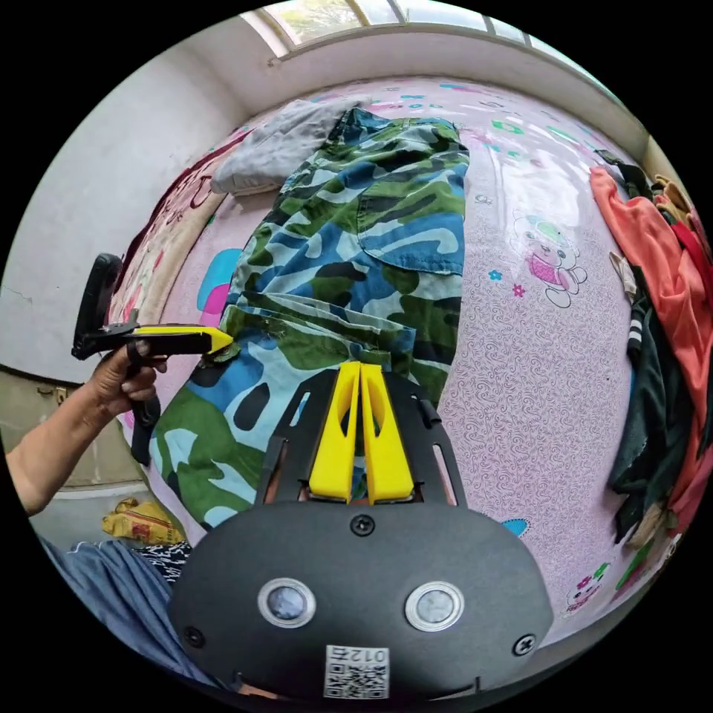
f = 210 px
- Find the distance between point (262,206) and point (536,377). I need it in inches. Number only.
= 24.6
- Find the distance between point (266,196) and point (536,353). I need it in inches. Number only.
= 25.2
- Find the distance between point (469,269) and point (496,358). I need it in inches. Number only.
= 4.7
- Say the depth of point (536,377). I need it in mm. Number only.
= 195
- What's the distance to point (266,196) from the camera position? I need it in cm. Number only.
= 40.1
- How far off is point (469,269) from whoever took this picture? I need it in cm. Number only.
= 23.7
